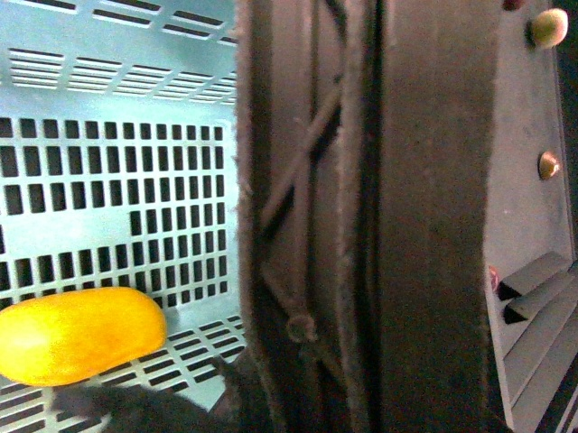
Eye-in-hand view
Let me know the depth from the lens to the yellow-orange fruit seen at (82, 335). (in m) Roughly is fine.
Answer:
0.25 meters
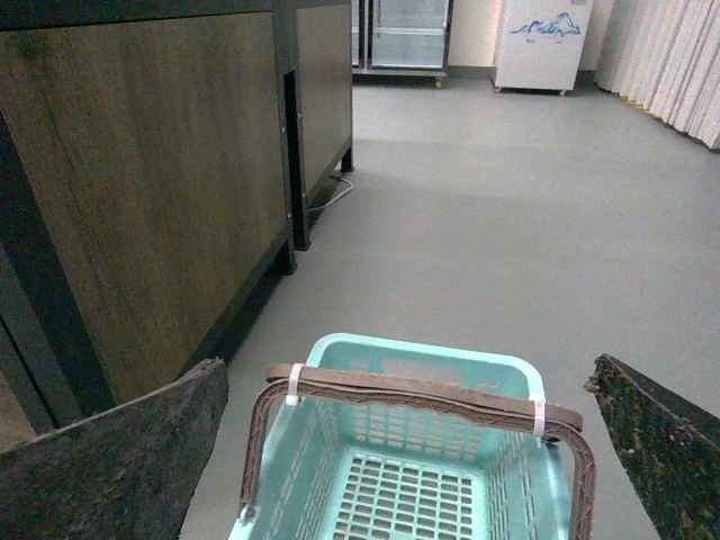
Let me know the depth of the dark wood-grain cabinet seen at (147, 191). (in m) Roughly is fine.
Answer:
0.54 meters
